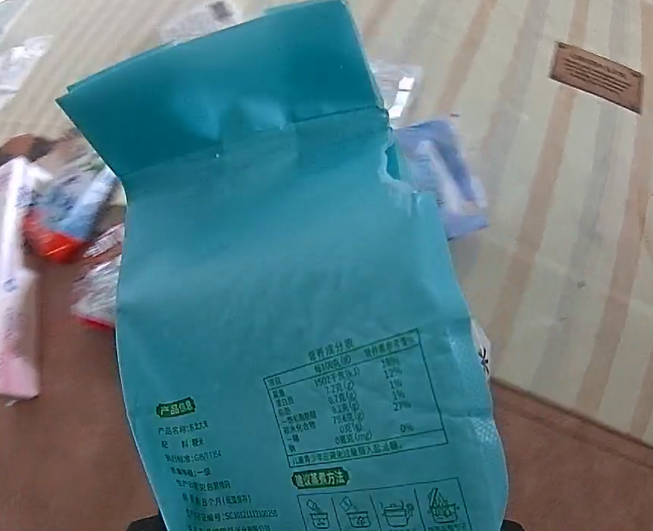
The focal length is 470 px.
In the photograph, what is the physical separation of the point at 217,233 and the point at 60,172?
30.4 centimetres

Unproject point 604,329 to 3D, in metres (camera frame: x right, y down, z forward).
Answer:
(0.134, 0.025, 0.195)

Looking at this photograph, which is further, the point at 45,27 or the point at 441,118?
the point at 45,27

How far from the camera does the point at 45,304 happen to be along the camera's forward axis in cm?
28.2

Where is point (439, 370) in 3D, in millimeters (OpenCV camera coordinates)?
(19, 18, 77)

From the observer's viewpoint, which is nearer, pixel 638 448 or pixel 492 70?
pixel 638 448

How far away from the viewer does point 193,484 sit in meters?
0.080

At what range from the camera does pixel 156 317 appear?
8.8 cm

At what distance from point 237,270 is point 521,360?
0.161m

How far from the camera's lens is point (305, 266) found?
8.6 cm

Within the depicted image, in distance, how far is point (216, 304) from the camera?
8.7 cm

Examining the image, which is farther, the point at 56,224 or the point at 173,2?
the point at 173,2

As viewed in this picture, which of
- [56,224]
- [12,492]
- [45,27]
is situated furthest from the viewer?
[45,27]

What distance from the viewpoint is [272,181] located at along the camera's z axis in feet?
0.320

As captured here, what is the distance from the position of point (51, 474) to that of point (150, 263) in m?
0.239

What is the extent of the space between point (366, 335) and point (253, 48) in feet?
0.213

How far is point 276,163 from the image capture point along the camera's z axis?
99mm

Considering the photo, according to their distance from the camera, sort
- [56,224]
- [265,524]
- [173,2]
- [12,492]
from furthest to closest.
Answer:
1. [173,2]
2. [56,224]
3. [12,492]
4. [265,524]

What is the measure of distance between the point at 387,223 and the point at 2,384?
0.320m

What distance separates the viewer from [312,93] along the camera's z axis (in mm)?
100

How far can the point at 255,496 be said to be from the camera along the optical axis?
0.077 metres

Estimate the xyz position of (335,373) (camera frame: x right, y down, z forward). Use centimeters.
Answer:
(0.2, 1.9, 8.0)

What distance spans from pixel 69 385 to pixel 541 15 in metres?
0.402
